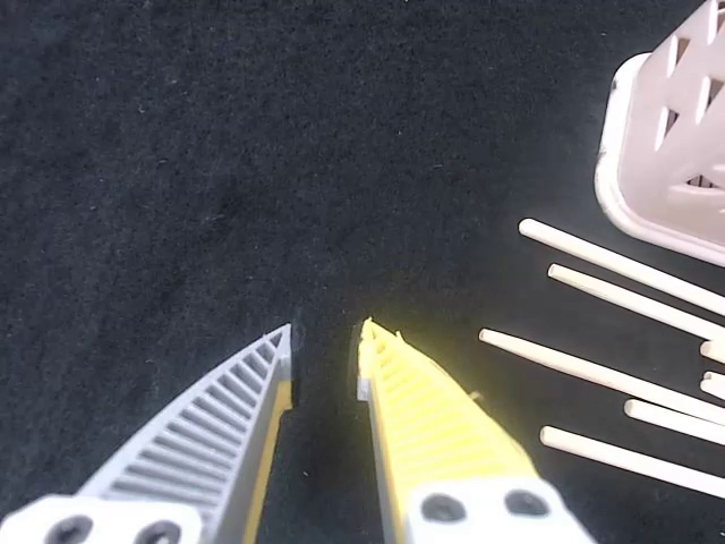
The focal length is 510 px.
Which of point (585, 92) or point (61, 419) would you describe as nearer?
point (61, 419)

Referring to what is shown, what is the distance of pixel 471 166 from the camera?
174mm

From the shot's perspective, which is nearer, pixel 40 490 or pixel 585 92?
pixel 40 490

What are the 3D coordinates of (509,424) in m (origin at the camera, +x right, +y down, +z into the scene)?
(0.048, 0.047, 0.155)

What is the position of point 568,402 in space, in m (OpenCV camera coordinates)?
(0.066, 0.041, 0.158)

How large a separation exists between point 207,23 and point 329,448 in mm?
144

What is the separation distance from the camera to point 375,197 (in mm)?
167

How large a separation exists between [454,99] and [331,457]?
0.406 feet

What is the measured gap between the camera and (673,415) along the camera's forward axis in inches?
6.29

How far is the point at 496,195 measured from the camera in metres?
0.172

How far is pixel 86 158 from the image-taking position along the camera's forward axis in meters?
0.159

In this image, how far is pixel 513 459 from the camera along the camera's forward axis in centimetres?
8.8

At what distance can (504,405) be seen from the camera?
15.6 cm

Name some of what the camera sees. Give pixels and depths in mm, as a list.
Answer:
- chopsticks (613, 291): 168 mm

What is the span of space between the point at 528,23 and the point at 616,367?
12.5cm

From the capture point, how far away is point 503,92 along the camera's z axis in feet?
0.595

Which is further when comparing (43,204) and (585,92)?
(585,92)
